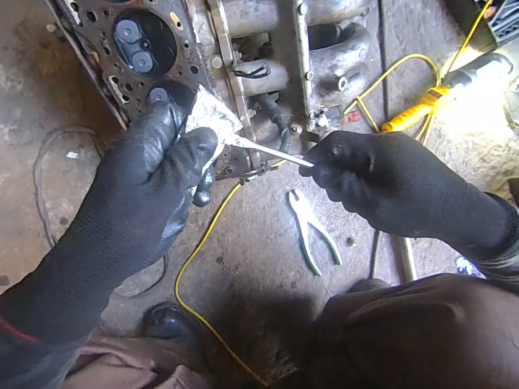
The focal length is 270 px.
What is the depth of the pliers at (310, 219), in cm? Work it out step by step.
Opposite edges: (298, 189), (336, 263)
Actual size across the view ≈ 18.8 cm
Size in pixels = sqrt((336 - 298)^2 + (263 - 189)^2) = 83 px
Distance from the camera = focal length * actual size / size in pixels = 270 * 18.8 / 83 = 61.2 cm
